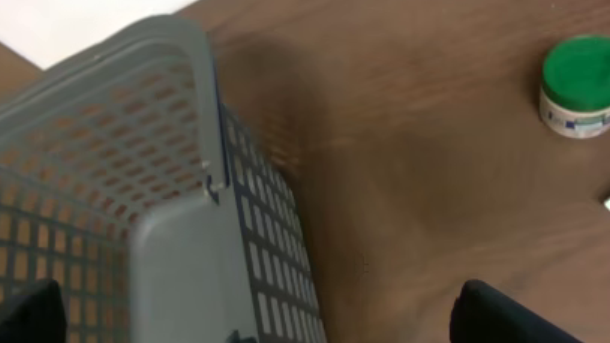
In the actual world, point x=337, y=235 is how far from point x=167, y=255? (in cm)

22 cm.

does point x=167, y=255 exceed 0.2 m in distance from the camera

Yes.

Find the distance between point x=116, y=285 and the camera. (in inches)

23 in.

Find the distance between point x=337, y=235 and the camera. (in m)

0.55 m.

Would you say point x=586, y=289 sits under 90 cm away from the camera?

Yes.

